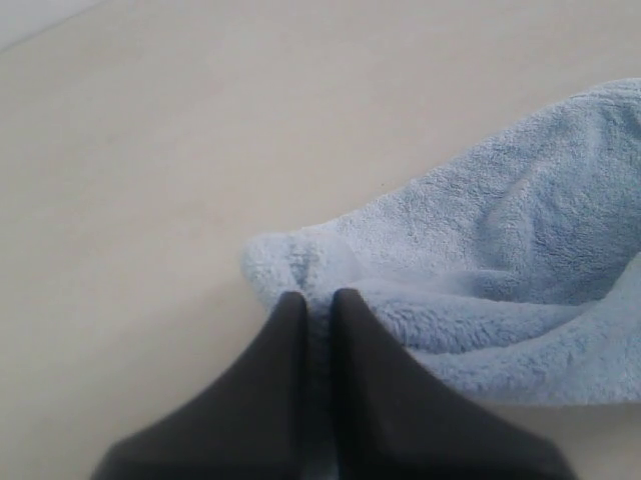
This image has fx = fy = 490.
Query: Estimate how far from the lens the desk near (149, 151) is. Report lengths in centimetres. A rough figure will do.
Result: 45 centimetres.
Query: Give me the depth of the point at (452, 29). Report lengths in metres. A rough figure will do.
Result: 0.43 metres.
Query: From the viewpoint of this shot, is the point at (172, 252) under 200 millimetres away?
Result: No.
